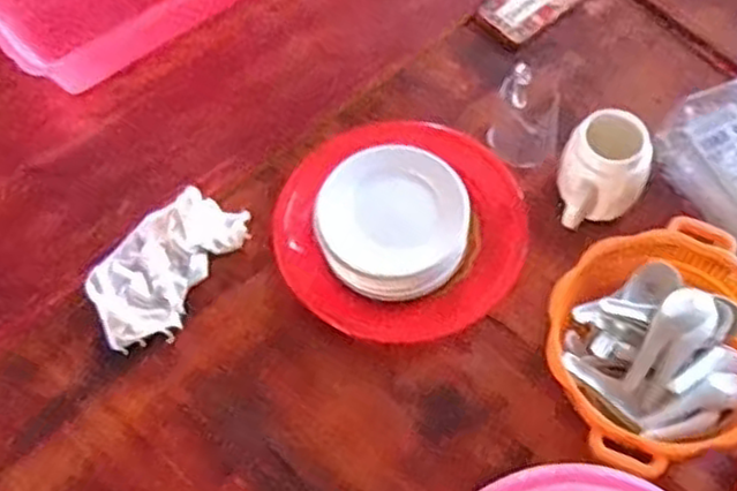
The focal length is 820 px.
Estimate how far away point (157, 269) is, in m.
0.84
